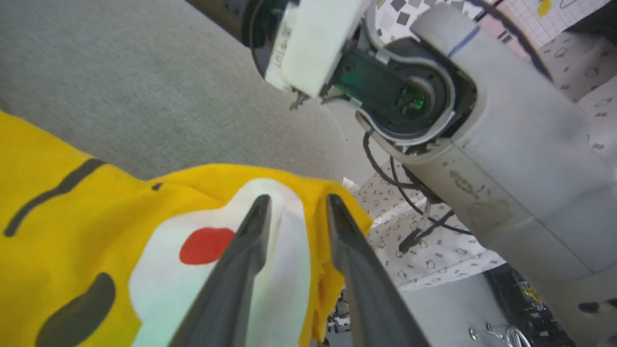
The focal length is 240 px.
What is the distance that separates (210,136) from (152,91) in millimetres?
56

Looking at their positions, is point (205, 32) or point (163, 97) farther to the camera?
point (205, 32)

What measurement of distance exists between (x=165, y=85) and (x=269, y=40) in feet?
0.392

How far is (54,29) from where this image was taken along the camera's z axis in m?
0.162

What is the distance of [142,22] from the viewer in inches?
8.94

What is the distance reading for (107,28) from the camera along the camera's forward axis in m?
0.194

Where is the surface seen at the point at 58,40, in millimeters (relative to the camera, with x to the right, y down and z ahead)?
(-176, -91, 160)

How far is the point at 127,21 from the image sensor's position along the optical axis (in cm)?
21.3

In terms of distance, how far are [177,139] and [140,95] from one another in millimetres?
43

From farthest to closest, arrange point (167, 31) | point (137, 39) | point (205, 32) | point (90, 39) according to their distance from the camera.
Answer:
point (205, 32)
point (167, 31)
point (137, 39)
point (90, 39)

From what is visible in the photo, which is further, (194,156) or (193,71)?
(193,71)

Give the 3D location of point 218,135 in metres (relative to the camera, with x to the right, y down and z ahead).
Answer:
(-0.078, -0.029, 0.214)

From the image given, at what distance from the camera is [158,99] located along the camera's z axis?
19.1 centimetres

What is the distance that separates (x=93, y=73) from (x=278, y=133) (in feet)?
0.548

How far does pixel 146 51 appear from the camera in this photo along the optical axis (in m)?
0.208

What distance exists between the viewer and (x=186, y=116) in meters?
0.201

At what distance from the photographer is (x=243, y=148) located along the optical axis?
0.746 ft
